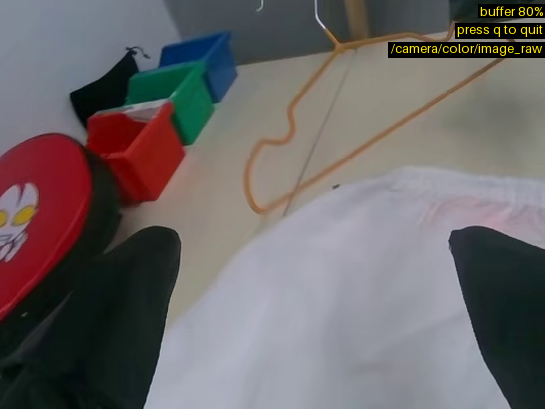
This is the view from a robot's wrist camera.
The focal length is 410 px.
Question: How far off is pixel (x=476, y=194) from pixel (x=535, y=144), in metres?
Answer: 0.103 m

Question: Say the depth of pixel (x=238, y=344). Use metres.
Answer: 0.302 m

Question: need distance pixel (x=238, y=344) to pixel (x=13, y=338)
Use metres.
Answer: 0.192 m

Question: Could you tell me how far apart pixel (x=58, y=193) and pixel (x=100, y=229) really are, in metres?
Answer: 0.052 m

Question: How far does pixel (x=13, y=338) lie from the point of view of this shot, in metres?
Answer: 0.335 m

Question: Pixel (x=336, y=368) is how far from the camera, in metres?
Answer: 0.260 m

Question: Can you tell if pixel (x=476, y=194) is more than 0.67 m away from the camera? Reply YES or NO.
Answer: NO

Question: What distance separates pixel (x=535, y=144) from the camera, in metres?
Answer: 0.367 m

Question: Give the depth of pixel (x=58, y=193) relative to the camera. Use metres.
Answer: 0.378 m

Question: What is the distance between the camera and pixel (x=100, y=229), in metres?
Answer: 0.376 m

